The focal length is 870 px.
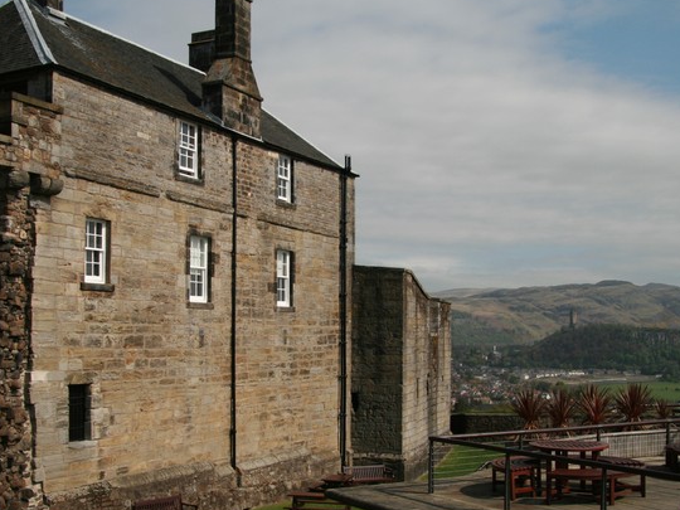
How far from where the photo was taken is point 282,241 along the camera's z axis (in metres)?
25.7

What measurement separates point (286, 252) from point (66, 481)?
10.6 meters

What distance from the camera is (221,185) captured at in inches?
902

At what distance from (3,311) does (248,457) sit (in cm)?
942

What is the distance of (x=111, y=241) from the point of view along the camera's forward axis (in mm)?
19111

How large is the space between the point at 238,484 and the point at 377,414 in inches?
271

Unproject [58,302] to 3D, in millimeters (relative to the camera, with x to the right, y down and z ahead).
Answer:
(-5717, 970, 17448)

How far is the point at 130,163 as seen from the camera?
19743 mm

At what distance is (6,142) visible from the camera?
16394mm

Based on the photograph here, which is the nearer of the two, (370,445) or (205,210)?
(205,210)

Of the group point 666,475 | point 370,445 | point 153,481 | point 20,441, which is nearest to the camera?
point 666,475

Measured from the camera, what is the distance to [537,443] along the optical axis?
41.7 feet

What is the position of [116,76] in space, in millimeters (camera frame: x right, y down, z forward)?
(-5174, -4137, 20046)

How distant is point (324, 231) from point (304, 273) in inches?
72.3

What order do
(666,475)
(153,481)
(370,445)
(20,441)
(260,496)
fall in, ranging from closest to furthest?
(666,475), (20,441), (153,481), (260,496), (370,445)

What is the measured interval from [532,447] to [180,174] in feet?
39.6

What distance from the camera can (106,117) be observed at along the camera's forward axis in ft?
62.8

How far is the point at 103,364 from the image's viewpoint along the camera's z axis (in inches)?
733

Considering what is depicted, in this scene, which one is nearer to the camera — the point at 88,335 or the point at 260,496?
the point at 88,335

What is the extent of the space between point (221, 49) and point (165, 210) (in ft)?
20.1

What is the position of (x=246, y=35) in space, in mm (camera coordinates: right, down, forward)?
(-2691, -6270, 24948)

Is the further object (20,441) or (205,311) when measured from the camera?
(205,311)

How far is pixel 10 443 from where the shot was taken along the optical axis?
53.3ft
